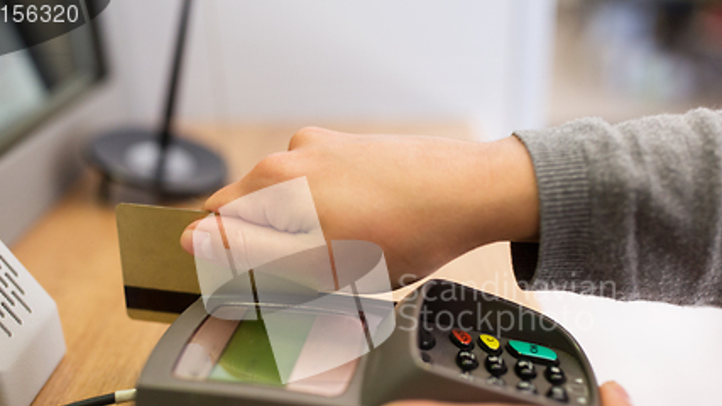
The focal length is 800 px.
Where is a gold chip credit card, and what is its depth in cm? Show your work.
Pixel: (156, 261)
Endpoints: (149, 205), (164, 322)
Apparent span = sqrt((164 - 149)**2 + (322 - 205)**2) = 118 px
Physical span ~ 5.5 cm
Depth = focal length * physical span / apparent span = 800 * 5.5 / 118 = 37.3 cm
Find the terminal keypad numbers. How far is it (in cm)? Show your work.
Pixel: (504, 364)
Endpoints: (420, 337), (587, 389)
Apparent span = sqrt((587 - 420)**2 + (389 - 337)**2) = 175 px
Physical span ~ 7.1 cm
Depth = focal length * physical span / apparent span = 800 * 7.1 / 175 = 32.5 cm
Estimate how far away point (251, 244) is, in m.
0.352
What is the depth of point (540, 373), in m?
0.326
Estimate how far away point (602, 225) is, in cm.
35.2
